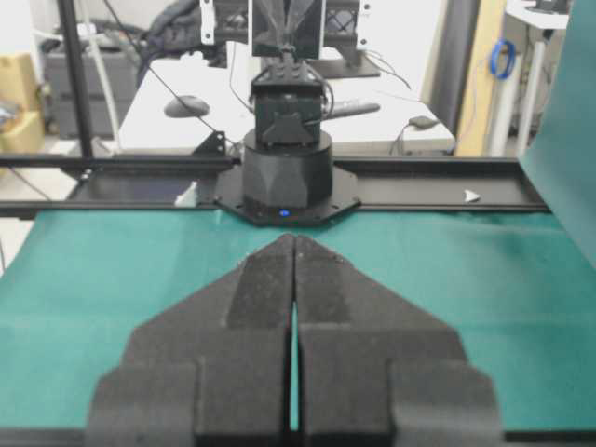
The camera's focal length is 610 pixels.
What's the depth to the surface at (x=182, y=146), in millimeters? 1062
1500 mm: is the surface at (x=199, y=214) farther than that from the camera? no
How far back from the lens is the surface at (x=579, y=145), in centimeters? 71.7
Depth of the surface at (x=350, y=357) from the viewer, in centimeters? 8.7
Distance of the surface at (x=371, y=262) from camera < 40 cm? no
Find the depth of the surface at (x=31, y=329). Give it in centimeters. 59.9
